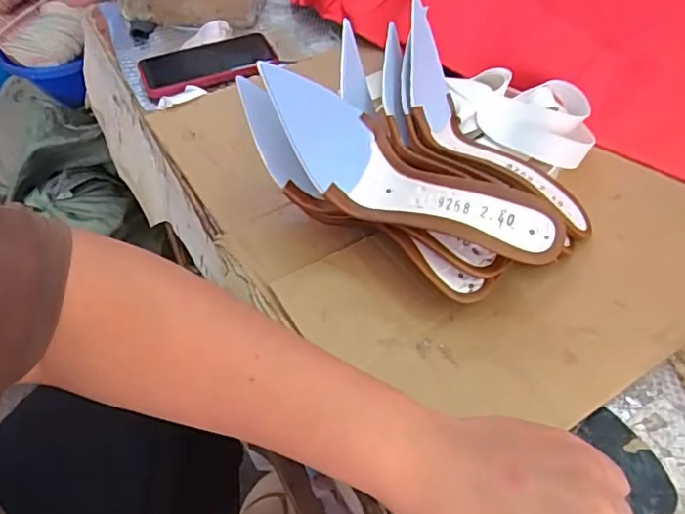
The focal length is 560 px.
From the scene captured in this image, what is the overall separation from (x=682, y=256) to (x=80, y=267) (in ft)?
1.446

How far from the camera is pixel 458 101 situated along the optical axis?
0.524 meters

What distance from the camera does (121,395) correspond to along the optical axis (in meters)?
0.299

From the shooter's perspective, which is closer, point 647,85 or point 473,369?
point 473,369

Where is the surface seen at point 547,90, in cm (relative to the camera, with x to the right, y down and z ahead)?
(19.0, -15.5, 53.0)

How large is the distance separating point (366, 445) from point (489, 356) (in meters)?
0.169

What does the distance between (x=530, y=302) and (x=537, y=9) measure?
1.048ft

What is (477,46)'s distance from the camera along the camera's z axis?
0.604 meters

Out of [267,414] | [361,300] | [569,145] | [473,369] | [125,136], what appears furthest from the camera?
[125,136]

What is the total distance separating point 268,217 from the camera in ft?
1.712

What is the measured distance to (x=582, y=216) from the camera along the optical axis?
0.472 m

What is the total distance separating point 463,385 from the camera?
0.395 metres

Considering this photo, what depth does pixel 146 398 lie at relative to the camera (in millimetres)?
293

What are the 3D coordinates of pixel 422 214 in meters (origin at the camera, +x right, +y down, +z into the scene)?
(0.059, -0.031, 0.419)

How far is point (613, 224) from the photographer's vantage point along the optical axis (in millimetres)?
491

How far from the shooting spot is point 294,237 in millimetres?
501

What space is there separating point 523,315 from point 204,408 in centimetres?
25.3

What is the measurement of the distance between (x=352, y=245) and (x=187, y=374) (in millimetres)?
234

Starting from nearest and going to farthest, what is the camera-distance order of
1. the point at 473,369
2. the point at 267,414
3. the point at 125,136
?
1. the point at 267,414
2. the point at 473,369
3. the point at 125,136

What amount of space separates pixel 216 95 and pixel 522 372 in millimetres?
457

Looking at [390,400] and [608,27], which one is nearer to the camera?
[390,400]

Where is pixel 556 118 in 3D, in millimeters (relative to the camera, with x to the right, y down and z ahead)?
(194, -126, 519)

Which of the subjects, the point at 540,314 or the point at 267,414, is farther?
the point at 540,314
